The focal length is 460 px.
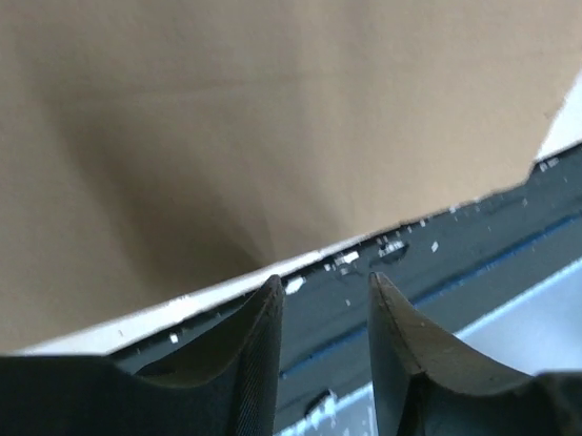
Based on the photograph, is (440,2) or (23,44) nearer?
(23,44)

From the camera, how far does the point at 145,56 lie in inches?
3.64

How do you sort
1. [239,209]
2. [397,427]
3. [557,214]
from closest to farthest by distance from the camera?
[397,427] → [239,209] → [557,214]

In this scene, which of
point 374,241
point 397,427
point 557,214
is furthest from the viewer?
point 557,214

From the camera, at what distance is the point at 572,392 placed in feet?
0.100

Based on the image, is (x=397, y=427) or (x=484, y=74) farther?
(x=484, y=74)

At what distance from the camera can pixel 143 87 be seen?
9.6 centimetres

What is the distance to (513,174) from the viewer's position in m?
0.181

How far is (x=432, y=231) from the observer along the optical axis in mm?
265

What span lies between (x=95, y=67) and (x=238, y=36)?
1.15 inches

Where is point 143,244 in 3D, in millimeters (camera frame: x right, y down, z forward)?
(-36, 7, 116)

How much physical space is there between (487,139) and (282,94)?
8.7cm

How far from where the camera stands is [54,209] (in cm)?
9.9

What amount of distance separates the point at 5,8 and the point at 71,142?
0.025 m

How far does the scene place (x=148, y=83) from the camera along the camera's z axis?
0.096m

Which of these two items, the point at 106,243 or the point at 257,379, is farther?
the point at 106,243

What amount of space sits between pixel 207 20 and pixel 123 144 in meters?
0.031

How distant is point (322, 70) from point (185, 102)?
3.4cm

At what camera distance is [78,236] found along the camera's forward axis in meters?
0.105

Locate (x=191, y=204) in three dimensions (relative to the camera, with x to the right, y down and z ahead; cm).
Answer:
(-2.5, -0.3, 11.7)

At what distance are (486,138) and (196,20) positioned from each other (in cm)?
10.9

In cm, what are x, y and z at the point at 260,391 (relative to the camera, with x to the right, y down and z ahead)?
(-0.6, 3.4, 8.8)

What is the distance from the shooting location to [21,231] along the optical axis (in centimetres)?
9.8
